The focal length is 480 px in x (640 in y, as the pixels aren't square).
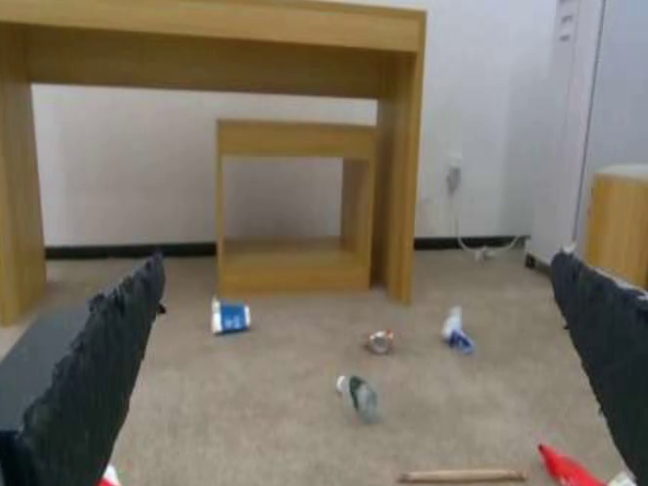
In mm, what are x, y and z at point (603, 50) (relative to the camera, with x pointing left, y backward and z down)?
(-1068, -1822, -552)

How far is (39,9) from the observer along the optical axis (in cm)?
132.0

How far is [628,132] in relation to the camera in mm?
1897

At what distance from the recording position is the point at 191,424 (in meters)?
1.02

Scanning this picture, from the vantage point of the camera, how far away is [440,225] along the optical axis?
7.874ft

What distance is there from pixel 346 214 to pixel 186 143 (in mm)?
731

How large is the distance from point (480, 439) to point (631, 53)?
4.835 feet

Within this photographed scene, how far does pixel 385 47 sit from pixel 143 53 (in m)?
0.85

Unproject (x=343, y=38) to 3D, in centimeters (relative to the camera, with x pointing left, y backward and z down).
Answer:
(-6.1, -154.1, -49.3)

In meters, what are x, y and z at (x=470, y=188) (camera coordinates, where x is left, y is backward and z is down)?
(-0.741, -2.411, -0.206)

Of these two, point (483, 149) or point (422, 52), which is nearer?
point (422, 52)

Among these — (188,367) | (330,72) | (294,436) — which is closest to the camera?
(294,436)

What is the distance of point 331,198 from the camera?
7.283ft

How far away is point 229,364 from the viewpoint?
4.154 feet

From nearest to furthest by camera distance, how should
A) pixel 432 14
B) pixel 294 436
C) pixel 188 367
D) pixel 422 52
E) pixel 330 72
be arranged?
pixel 294 436
pixel 188 367
pixel 422 52
pixel 330 72
pixel 432 14

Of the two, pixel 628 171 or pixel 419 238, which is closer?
pixel 628 171

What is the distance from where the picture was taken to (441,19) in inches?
88.83

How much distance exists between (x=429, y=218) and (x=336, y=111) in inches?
24.57

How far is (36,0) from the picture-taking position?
1.31 meters

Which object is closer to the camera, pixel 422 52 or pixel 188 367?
pixel 188 367

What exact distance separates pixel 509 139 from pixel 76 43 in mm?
1964

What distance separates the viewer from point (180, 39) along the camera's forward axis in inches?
66.54

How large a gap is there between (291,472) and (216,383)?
35.1 cm
